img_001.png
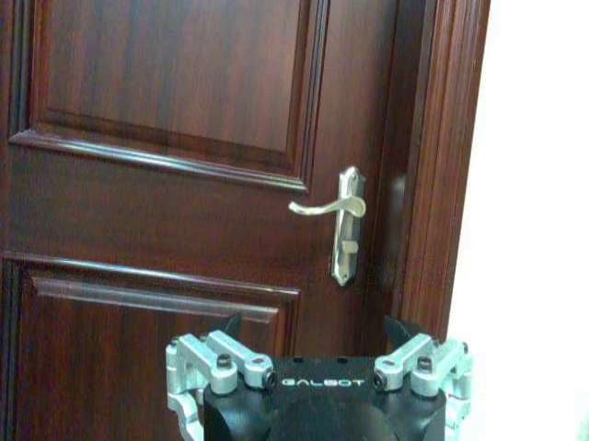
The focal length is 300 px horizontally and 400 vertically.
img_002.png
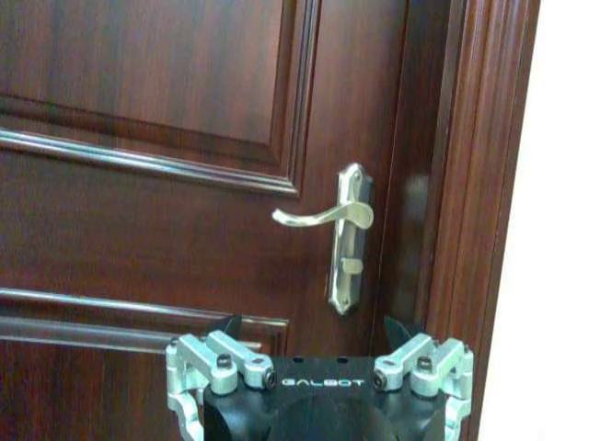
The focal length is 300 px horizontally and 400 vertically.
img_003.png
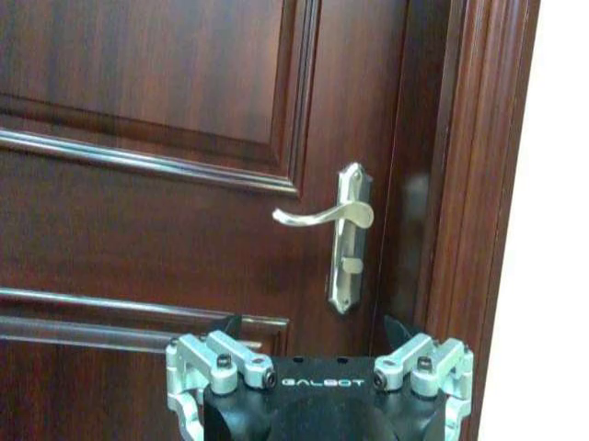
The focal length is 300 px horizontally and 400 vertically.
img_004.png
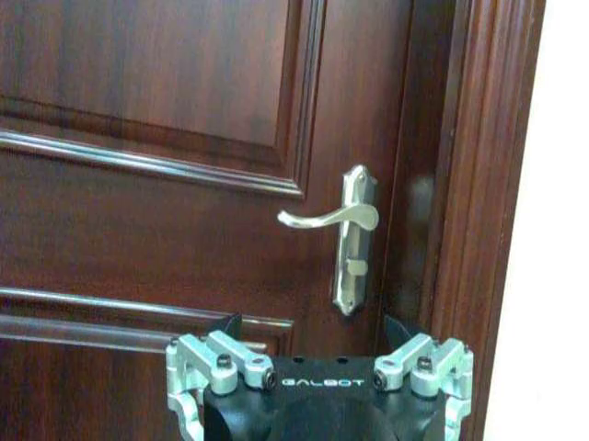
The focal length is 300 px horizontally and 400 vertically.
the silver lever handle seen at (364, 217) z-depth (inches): 14
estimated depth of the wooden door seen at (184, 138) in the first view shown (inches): 18
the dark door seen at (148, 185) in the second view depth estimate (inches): 14
